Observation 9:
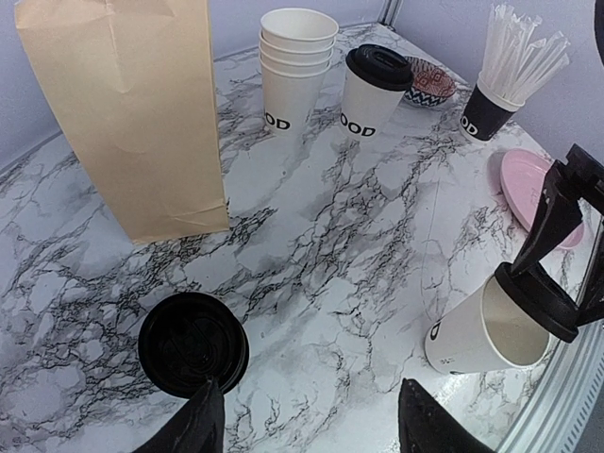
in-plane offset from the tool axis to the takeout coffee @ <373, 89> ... Right by 7 centimeters / up by 10 centimeters.
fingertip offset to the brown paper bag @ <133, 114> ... Left by 11 centimeters / up by 8 centimeters / forward by 13 centimeters.
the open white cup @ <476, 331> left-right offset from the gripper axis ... Right by 13 centimeters.
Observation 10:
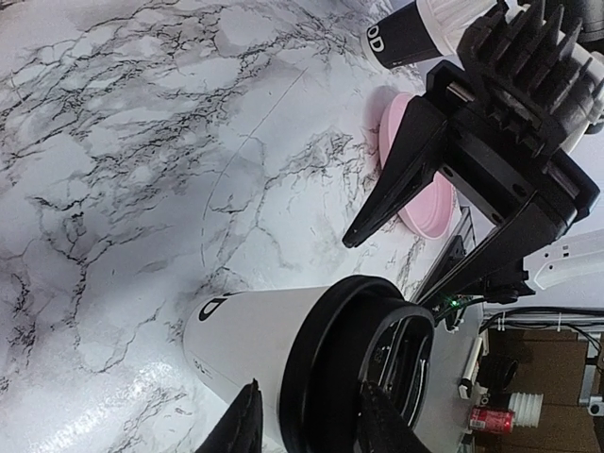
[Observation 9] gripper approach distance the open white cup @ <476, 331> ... 10 centimeters.
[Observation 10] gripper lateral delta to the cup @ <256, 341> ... Left by 2 centimeters.
